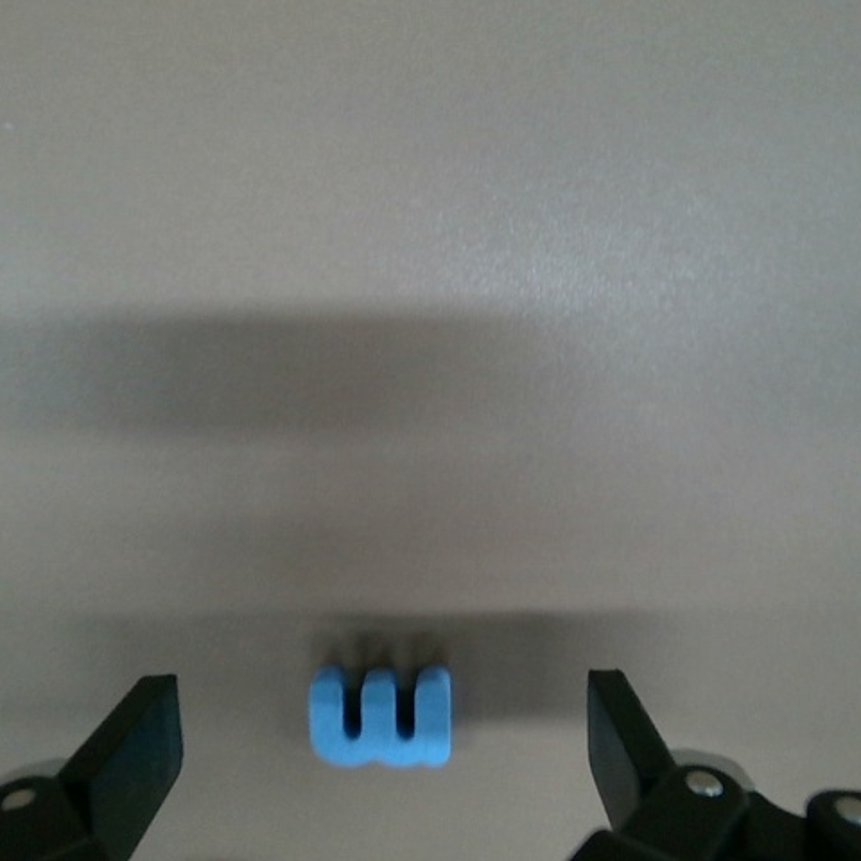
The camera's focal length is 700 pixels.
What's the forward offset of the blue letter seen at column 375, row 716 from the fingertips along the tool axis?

Around 11 millimeters forward.

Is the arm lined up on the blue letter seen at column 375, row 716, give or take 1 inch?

Yes.

